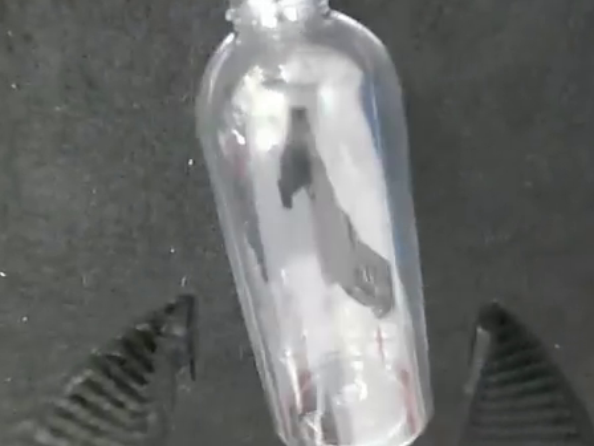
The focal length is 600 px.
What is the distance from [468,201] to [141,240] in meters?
0.085

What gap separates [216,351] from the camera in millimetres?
171

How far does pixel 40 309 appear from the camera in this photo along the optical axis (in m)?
0.164

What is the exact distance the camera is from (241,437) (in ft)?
0.605

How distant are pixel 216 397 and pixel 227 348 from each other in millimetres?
18

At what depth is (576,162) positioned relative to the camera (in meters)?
0.152

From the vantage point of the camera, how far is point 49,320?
0.543 ft

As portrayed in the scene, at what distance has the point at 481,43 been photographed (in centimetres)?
14.0

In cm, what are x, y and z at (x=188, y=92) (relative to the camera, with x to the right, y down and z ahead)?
(-2.6, -3.1, 14.2)

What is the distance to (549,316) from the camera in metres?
0.170

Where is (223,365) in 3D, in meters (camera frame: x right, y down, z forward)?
(-0.021, 0.042, 0.174)

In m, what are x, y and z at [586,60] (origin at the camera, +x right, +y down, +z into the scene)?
(0.065, -0.037, 0.143)

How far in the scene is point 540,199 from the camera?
0.512ft

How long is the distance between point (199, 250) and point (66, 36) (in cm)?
6.1

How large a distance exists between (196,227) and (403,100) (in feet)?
0.198

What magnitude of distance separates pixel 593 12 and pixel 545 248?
2.27 inches

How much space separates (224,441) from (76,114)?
10.8 centimetres

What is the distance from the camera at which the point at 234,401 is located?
17.9 cm
